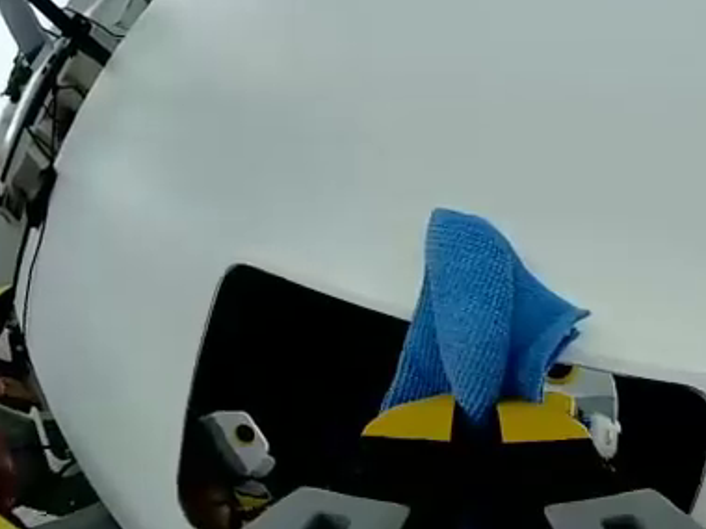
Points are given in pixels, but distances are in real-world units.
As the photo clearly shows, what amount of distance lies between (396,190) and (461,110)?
0.050 metres

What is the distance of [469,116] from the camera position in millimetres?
166

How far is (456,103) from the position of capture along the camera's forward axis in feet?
0.560

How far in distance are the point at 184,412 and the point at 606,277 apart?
0.226 meters

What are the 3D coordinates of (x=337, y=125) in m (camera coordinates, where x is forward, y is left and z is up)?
(0.202, 0.011, 0.074)

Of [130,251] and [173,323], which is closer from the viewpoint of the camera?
[173,323]

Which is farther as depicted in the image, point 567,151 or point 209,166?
point 209,166

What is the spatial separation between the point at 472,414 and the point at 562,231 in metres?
0.081

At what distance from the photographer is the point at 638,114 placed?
12.6cm

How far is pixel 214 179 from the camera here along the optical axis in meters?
0.241

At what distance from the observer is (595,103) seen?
137 mm

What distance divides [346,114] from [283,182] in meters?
0.050

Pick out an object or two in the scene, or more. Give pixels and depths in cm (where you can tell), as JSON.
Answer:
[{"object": "mirror", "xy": [313, 375]}, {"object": "blue cleaning cloth", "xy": [478, 312], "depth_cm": 10.8}]

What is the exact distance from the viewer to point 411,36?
7.81 inches

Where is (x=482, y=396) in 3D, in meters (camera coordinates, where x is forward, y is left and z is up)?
(0.098, -0.033, -0.037)

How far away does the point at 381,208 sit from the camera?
0.174m

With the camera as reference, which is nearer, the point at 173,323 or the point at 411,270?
the point at 411,270

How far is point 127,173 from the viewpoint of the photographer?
32.0 centimetres
